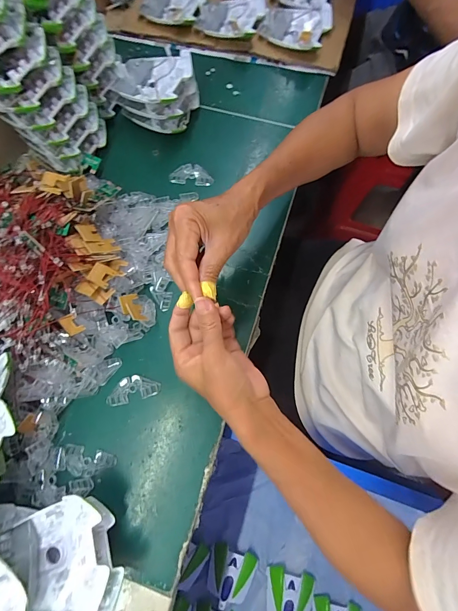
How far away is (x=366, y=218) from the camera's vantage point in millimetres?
1223

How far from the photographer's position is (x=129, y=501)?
36.2 centimetres

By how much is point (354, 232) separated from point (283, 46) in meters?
0.632

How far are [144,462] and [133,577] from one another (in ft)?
0.366

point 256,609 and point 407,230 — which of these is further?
point 256,609

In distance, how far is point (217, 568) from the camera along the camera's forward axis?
64.6 centimetres

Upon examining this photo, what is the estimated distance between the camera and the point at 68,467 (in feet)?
1.209

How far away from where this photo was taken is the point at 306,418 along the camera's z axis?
19.61 inches

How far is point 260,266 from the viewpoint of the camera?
441 millimetres

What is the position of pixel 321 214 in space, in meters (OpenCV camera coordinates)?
(0.297, -0.293, 1.022)

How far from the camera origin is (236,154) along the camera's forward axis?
49.5 centimetres

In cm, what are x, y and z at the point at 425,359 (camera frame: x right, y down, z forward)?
(16.0, 4.4, 25.9)

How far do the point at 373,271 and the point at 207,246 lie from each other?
251 millimetres

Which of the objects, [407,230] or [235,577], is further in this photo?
[235,577]

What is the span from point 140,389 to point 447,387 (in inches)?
12.56

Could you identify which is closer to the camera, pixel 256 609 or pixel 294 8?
pixel 294 8

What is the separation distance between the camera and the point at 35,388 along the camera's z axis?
370 mm

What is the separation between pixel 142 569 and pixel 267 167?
451 mm

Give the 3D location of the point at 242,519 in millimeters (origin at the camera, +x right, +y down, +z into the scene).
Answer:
(29, 463, 689)

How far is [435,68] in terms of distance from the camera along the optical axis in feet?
0.927

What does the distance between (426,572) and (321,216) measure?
93.4 centimetres

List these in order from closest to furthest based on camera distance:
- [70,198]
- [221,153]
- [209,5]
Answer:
[70,198] → [221,153] → [209,5]

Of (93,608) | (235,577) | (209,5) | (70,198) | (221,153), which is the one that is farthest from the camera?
(235,577)
